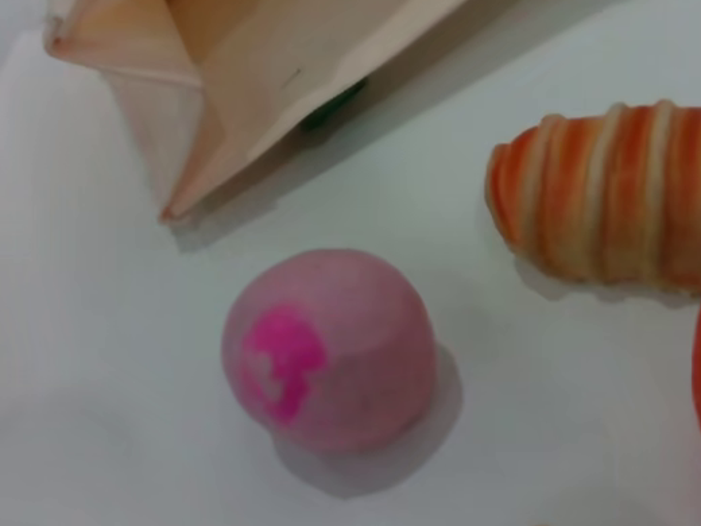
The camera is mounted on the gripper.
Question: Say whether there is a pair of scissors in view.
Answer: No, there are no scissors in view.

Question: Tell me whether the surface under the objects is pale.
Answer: Yes, the surface is whitish.

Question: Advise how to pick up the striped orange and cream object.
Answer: Grip it gently across its narrow width.

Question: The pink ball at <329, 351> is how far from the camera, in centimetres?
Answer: I'd say 22.2 centimeters.

